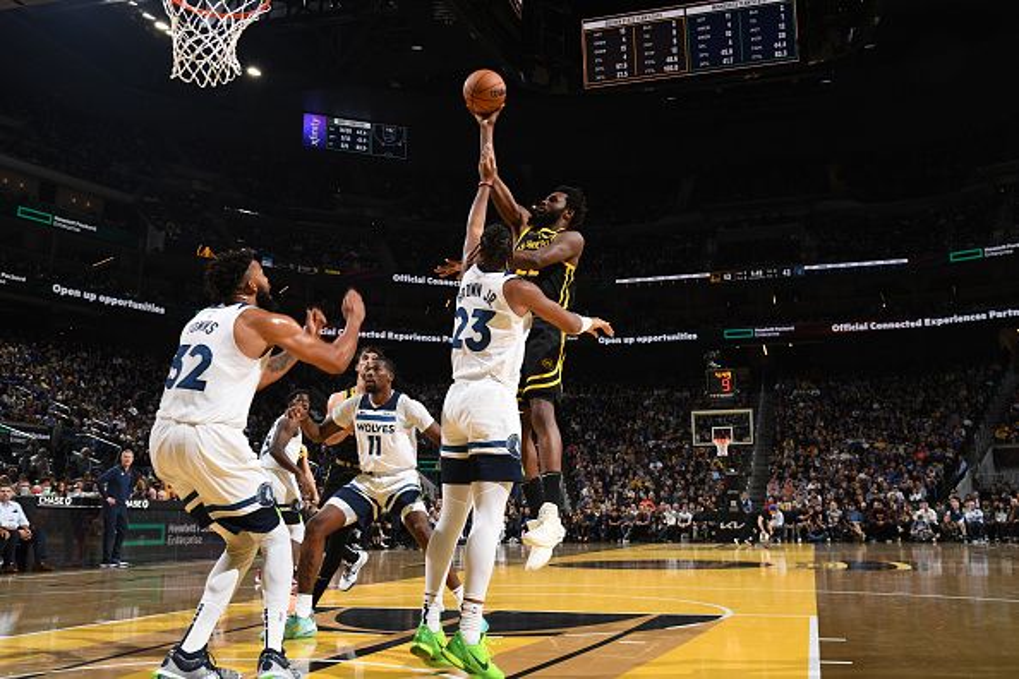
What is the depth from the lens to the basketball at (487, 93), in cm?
546.5
